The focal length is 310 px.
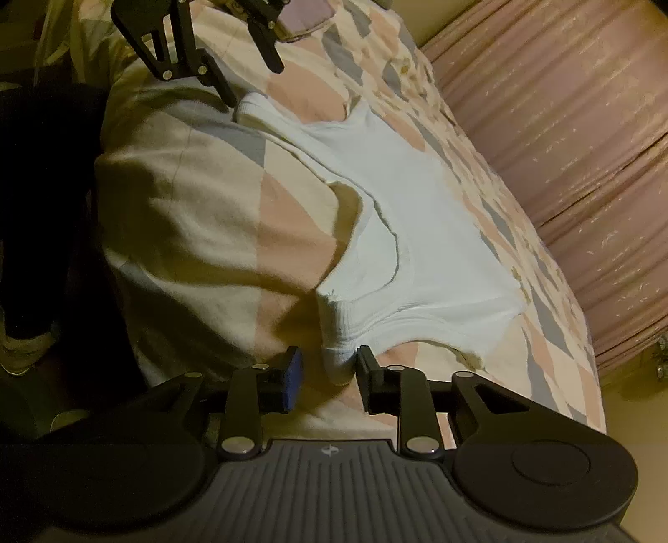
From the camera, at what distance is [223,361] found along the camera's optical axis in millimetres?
163

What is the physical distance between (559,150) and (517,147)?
0.996 ft

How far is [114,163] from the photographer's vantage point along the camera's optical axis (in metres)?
0.179

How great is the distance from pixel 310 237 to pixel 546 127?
7.130ft

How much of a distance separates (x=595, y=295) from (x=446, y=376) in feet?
7.324

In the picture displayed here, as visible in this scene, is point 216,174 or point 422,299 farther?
point 422,299

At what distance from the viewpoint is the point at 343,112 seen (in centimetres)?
33.2

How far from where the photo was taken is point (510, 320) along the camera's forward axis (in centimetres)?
33.3

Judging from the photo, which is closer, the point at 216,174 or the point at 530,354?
the point at 216,174

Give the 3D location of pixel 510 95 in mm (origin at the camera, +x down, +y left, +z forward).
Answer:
(-1290, -1197, 1553)

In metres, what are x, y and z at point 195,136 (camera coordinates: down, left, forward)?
(-0.106, 0.099, 0.185)

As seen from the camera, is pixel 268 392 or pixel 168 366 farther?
pixel 168 366

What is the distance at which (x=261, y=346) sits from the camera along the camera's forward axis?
162mm

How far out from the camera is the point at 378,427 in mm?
157

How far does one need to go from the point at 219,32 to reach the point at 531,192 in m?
2.092

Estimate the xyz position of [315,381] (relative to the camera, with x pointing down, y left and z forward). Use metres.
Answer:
(0.049, 0.010, 0.153)

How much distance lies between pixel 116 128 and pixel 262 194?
0.496 ft

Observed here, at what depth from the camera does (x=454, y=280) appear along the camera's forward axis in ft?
0.967

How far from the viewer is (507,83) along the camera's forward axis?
1530 millimetres

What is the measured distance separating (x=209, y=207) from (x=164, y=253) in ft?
0.135

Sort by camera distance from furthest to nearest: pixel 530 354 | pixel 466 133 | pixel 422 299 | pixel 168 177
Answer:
1. pixel 466 133
2. pixel 530 354
3. pixel 422 299
4. pixel 168 177

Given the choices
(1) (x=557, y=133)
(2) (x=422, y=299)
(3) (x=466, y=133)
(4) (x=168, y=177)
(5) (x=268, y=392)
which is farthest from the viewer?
(3) (x=466, y=133)

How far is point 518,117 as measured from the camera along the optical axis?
5.208 ft
